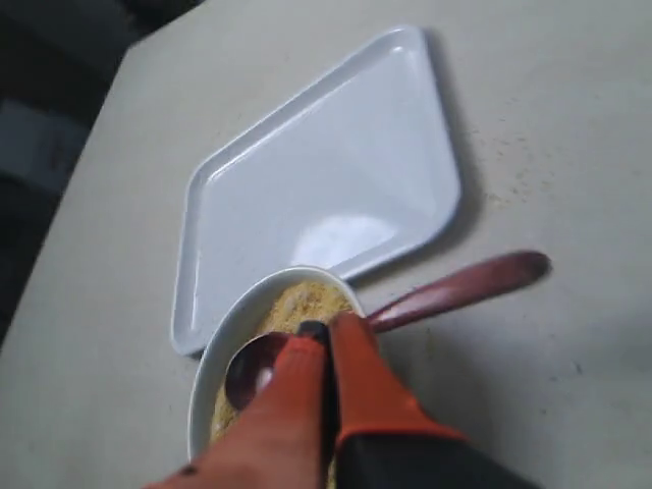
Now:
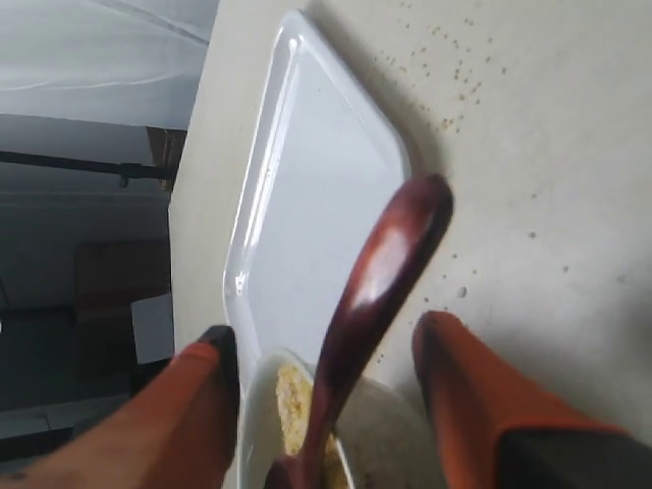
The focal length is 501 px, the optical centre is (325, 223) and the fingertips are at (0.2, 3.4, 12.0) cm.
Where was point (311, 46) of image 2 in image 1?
[415, 60]
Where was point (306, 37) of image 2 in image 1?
[415, 53]
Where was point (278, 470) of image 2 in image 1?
[269, 340]
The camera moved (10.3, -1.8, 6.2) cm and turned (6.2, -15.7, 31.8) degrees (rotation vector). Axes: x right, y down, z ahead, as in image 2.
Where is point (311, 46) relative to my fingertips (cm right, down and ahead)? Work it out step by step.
In image 1: (415, 60)
Lens distortion: small
Corrected for the turn = (415, 60) rotated by (-6.2, 15.7, -31.8) degrees = (463, 46)
Shift in x = 463 - 311 = 152 px
Pixels from centre = 463 - 325 = 138 px
Depth = (focal length * move right - pixels from centre * move ahead) / shift = (501 * 10.3 - 138 * 6.2) / 152 = (5160.3 - 855.6) / 152 = 4304.7 / 152 = 28.3 cm
Right of the camera = (x - centre x) * depth / focal length = (311 - 325) * 28.3 / 501 = -0.8 cm
Down from the camera = (y - centre y) * depth / focal length = (46 - 223) * 28.3 / 501 = -10.0 cm
From the fingertips = (right, down, depth) - fingertips = (-0.8, -10.0, 28.3) - (0.2, 3.4, 12.0) = (-1.0, -13.4, 16.3) cm
If I closed now, would that point be between the fingertips? no
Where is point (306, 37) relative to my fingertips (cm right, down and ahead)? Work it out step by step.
In image 1: (415, 53)
Lens distortion: small
Corrected for the turn = (415, 53) rotated by (-6.2, 15.7, -31.8) degrees = (459, 41)
Shift in x = 459 - 306 = 153 px
Pixels from centre = 459 - 325 = 134 px
Depth = (focal length * move right - pixels from centre * move ahead) / shift = (501 * 10.3 - 134 * 6.2) / 153 = (5160.3 - 830.8) / 153 = 4329.5 / 153 = 28.3 cm
Right of the camera = (x - centre x) * depth / focal length = (306 - 325) * 28.3 / 501 = -1.1 cm
Down from the camera = (y - centre y) * depth / focal length = (37 - 223) * 28.3 / 501 = -10.5 cm
From the fingertips = (right, down, depth) - fingertips = (-1.1, -10.5, 28.3) - (0.2, 3.4, 12.0) = (-1.3, -13.9, 16.3) cm
If I closed now, would that point be between the fingertips? no
